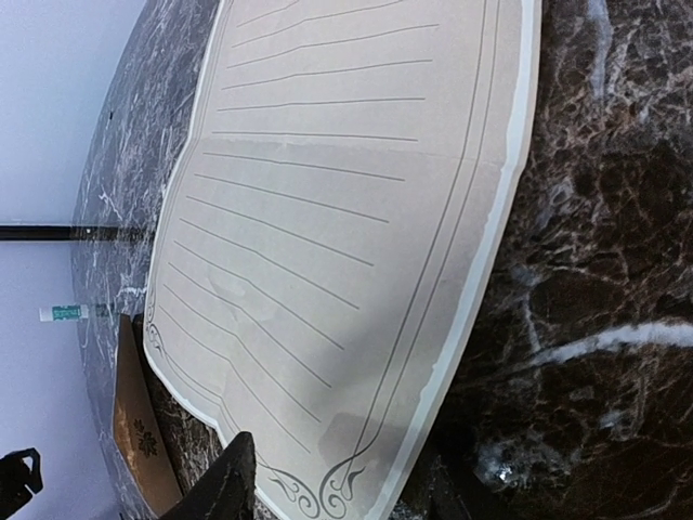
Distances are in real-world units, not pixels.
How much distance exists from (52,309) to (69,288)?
346 mm

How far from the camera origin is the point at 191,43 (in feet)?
0.71

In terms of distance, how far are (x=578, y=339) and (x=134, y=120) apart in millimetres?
383

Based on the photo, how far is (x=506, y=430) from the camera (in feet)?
0.26

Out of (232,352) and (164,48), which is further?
(164,48)

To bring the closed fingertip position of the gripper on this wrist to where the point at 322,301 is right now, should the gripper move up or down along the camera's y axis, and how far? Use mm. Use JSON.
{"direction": "up", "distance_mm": 39}

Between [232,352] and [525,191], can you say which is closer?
[525,191]

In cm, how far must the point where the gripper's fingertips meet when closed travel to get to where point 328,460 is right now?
0.9

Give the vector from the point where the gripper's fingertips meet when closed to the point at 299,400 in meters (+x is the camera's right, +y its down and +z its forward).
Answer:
(-0.012, -0.008, 0.018)

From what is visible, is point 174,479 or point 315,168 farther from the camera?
point 174,479

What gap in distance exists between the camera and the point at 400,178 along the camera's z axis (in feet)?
0.33

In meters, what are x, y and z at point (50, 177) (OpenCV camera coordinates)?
(-0.601, -0.175, 0.606)

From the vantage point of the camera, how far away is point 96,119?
0.53m

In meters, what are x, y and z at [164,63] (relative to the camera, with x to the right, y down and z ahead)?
(-0.144, -0.164, 0.257)

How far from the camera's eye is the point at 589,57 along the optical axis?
63 millimetres

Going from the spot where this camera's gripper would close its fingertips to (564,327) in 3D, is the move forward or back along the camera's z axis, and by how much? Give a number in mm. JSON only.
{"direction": "back", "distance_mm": 23}

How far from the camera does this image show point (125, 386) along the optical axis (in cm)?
24.8

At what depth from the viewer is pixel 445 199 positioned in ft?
0.30

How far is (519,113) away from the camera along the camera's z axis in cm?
7.5

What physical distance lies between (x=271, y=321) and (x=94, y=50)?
0.54 meters

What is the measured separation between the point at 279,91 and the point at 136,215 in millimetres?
209

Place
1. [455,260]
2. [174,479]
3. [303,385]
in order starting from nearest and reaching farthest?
[455,260] → [303,385] → [174,479]

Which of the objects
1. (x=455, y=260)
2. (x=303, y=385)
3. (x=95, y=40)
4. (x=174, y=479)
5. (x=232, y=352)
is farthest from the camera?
(x=95, y=40)

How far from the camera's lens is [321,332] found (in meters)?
0.11

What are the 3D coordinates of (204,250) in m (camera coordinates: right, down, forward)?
(-0.064, -0.005, 0.171)

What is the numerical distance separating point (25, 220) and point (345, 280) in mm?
989

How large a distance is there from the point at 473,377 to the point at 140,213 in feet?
0.94
